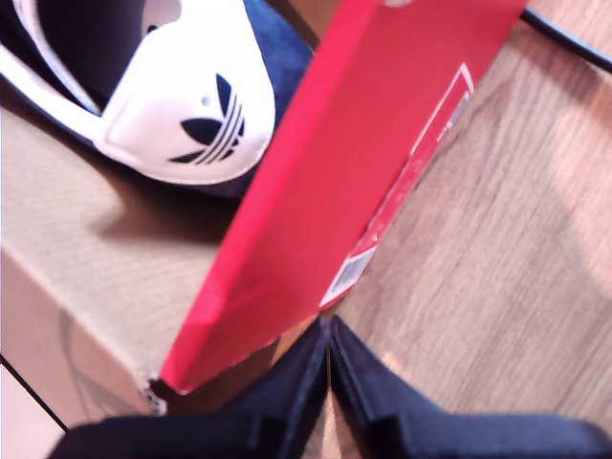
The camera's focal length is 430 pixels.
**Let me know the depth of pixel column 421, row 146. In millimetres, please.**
141

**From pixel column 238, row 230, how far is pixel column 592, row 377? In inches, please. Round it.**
6

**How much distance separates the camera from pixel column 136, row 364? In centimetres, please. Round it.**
9

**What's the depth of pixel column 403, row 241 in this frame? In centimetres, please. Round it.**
18

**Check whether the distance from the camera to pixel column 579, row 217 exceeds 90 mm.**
yes

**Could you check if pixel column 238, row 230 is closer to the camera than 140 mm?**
yes

